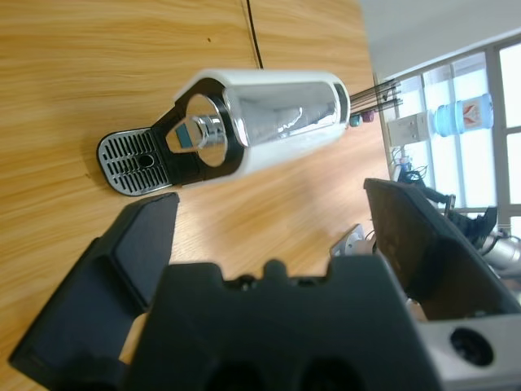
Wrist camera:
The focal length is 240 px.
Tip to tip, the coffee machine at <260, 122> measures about 322 mm.
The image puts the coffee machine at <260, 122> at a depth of 220 mm.
